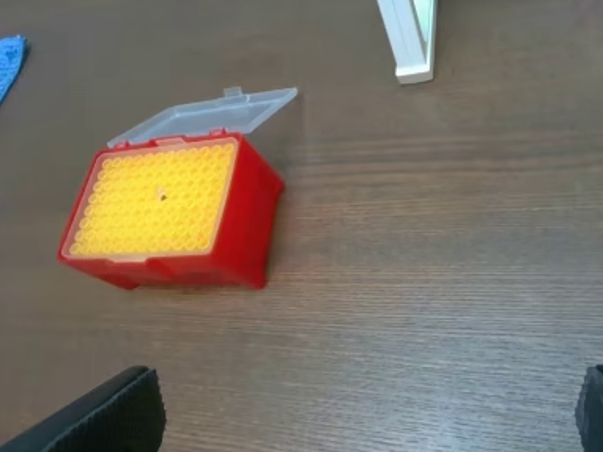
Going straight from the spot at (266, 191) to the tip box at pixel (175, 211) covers 6.1 cm.
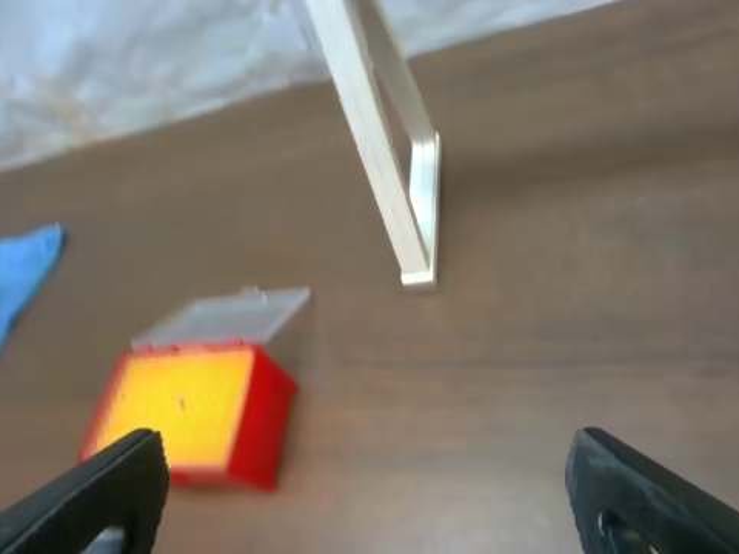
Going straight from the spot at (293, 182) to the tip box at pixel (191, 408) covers 27.7 cm.
